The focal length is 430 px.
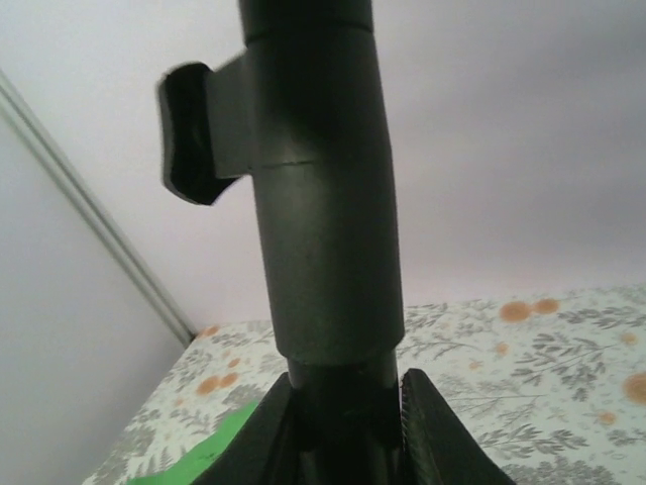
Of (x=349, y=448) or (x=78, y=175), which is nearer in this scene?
(x=349, y=448)

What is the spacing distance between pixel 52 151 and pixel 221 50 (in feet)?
1.257

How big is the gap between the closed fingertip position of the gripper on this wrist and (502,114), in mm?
447

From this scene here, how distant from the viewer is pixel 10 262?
672 millimetres

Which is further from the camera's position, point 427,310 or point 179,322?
point 179,322

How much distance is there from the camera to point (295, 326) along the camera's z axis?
0.073 meters

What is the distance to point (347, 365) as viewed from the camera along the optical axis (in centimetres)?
7.3

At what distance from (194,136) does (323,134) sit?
0.035 metres

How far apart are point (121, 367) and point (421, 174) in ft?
2.058

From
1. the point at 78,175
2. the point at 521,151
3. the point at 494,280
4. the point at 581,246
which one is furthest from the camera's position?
the point at 78,175

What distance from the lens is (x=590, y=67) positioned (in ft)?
1.333

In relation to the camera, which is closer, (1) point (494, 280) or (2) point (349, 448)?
(2) point (349, 448)

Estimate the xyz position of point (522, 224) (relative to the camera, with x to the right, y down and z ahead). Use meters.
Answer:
(0.251, -0.022, 0.529)

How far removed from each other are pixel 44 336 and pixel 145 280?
193 mm

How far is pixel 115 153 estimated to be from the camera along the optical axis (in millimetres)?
701

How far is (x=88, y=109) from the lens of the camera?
0.668 meters

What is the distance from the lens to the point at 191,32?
1.764 feet

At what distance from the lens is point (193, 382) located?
2.455 ft

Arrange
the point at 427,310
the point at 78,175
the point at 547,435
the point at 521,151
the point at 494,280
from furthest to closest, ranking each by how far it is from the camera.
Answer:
the point at 78,175, the point at 427,310, the point at 494,280, the point at 521,151, the point at 547,435

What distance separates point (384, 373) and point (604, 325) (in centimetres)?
52.6

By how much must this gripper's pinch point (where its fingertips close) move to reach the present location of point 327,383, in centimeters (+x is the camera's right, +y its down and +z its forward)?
(-0.7, -1.1, -2.0)

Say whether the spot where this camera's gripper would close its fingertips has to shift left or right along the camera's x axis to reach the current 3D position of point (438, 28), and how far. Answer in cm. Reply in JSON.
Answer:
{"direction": "right", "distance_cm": 11.0}

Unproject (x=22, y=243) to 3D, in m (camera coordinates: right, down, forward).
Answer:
(-0.461, 0.001, 0.691)

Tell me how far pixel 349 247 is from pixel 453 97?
454 mm

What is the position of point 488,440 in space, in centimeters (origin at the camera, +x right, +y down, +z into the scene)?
(17.2, 20.5, 43.6)

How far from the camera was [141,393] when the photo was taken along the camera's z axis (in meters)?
0.819

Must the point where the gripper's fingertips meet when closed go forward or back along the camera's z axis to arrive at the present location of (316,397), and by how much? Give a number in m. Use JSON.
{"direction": "back", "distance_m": 0.019}
